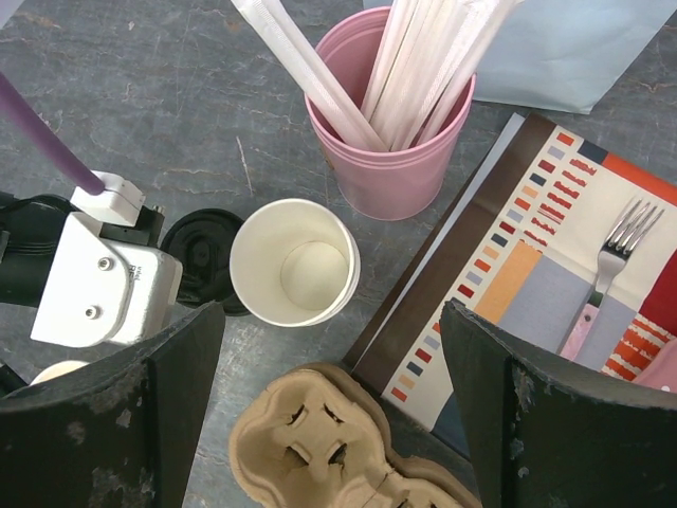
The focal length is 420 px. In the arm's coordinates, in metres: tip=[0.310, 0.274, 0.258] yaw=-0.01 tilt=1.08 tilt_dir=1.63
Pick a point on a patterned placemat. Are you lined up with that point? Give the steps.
Patterned placemat: at (508, 275)
Going straight down, the gripper lands at: (367, 331)
Offset right in the picture: about 0.130 m
Offset up in the picture: about 0.048 m
Picture right, in the arm's axes = (cos(yaw), sin(yaw)) = (cos(-0.01), sin(-0.01)) = (1.000, -0.010)
Picture up, in the arm's axes = (-sin(yaw), cos(yaw)) = (0.010, 1.000)
Move = offset right * picture right + offset up * picture up = 0.130 * (1.000, -0.010) + 0.048 * (0.010, 1.000) = (0.130, 0.047) m
New position = tip + move = (0.310, 0.274) + (0.130, 0.047) = (0.440, 0.321) m
Distance to move = sqrt(0.130^2 + 0.047^2) = 0.138 m
Lined up (within 0.02 m)? 0.138 >= 0.02, so no
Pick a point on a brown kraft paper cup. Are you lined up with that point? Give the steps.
Brown kraft paper cup: at (297, 264)
Going straight down, the gripper lands at: (367, 331)
Offset right in the picture: about -0.060 m
Offset up in the picture: about 0.058 m
Picture right, in the arm's axes = (cos(yaw), sin(yaw)) = (cos(-0.01), sin(-0.01)) = (1.000, -0.010)
Picture up, in the arm's axes = (-sin(yaw), cos(yaw)) = (0.010, 1.000)
Move = offset right * picture right + offset up * picture up = -0.060 * (1.000, -0.010) + 0.058 * (0.010, 1.000) = (-0.059, 0.059) m
New position = tip + move = (0.310, 0.274) + (-0.059, 0.059) = (0.251, 0.333) m
Distance to move = sqrt((-0.059)^2 + 0.059^2) = 0.083 m
Lined up (within 0.02 m)? 0.083 >= 0.02, so no
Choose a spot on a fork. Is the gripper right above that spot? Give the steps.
Fork: at (619, 255)
Going straight down, the gripper lands at: (367, 331)
Offset right in the picture: about 0.225 m
Offset up in the picture: about 0.064 m
Picture right, in the arm's axes = (cos(yaw), sin(yaw)) = (cos(-0.01), sin(-0.01)) = (1.000, -0.010)
Picture up, in the arm's axes = (-sin(yaw), cos(yaw)) = (0.010, 1.000)
Move = offset right * picture right + offset up * picture up = 0.225 * (1.000, -0.010) + 0.064 * (0.010, 1.000) = (0.226, 0.062) m
New position = tip + move = (0.310, 0.274) + (0.226, 0.062) = (0.536, 0.336) m
Distance to move = sqrt(0.226^2 + 0.062^2) = 0.234 m
Lined up (within 0.02 m)? 0.234 >= 0.02, so no
